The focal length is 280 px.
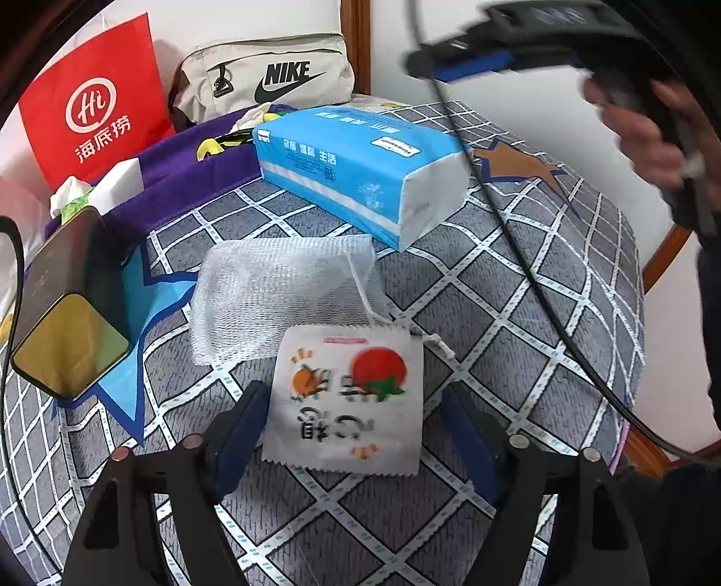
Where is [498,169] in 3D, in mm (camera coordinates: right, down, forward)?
(151, -153, 237)

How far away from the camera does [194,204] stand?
0.202 metres

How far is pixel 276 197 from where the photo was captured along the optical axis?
21.0 centimetres

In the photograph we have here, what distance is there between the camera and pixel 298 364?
0.389ft

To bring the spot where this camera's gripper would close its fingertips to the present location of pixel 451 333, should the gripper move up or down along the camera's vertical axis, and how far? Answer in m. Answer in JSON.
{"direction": "up", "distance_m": 0.024}

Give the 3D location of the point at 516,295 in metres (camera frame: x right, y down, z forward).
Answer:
(0.097, -0.011, 0.148)

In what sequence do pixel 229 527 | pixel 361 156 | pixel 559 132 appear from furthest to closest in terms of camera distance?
pixel 559 132
pixel 361 156
pixel 229 527

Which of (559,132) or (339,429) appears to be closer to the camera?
(339,429)

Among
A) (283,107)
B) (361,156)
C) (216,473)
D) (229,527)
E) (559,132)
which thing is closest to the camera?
(216,473)

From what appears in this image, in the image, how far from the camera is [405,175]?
0.401 ft

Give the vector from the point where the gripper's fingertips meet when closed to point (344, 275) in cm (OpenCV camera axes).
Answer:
(-0.6, -5.5, 2.1)

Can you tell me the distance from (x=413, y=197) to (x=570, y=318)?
0.116m

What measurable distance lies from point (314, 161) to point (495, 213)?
0.140m

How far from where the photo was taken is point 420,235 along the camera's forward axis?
0.172 metres

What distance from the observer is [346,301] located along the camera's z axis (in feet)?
0.467

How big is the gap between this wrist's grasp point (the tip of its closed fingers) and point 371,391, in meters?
0.021

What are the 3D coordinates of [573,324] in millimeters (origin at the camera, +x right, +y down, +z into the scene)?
(127, 7, 125)

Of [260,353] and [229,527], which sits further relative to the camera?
[260,353]

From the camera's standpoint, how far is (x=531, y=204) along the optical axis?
0.186 meters

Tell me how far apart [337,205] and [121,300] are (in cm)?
16.5

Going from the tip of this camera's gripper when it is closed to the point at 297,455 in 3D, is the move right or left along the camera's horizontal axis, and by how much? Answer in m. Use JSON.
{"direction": "left", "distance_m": 0.023}

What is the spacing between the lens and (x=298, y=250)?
167mm

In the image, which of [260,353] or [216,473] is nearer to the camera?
[216,473]

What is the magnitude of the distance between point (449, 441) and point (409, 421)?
0.021m

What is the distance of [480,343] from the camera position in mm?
132

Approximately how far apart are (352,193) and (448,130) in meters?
0.282
